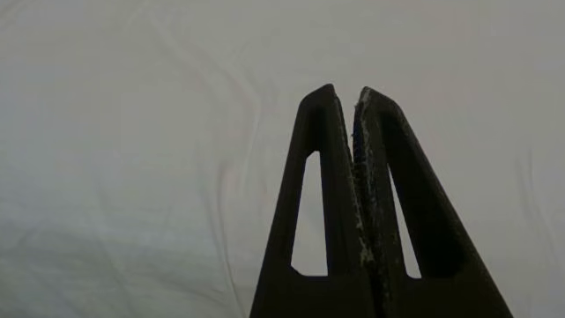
The distance from the camera to the bare sheet seen at (97, 120) is 15.9 inches.
The spot at (11, 261) appears at a camera distance of 14.9 inches.
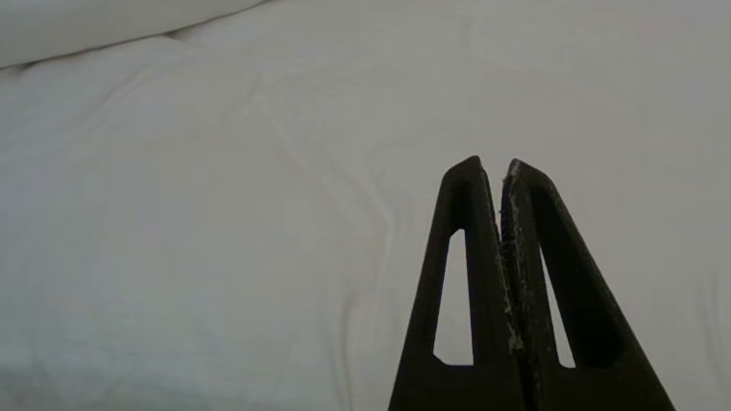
The distance from the camera to the bare sheet seen at (223, 243) is 14.9 inches.
The spot at (595, 21) appears at a camera distance of 20.7 inches.
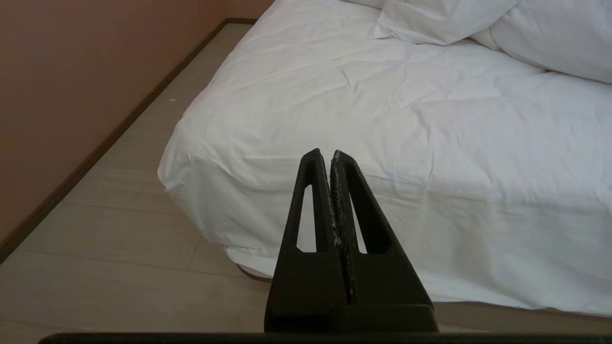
The distance from the camera to the spot at (132, 19) is 54.1 inches.
The duvet seen at (440, 83) appears at a camera distance of 21.9 inches.
